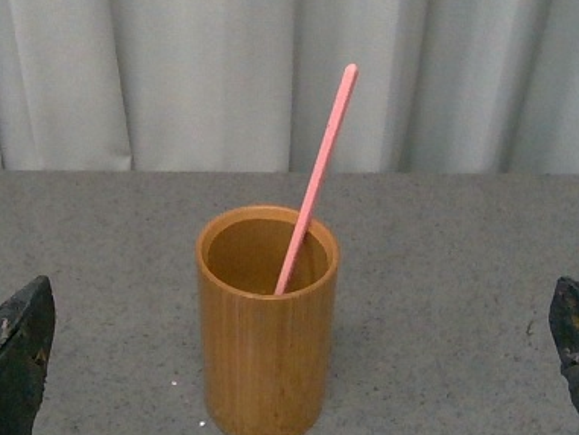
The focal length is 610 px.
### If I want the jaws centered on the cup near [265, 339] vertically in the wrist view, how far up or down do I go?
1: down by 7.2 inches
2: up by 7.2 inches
1

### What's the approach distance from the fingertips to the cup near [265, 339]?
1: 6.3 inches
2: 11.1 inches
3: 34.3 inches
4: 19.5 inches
1

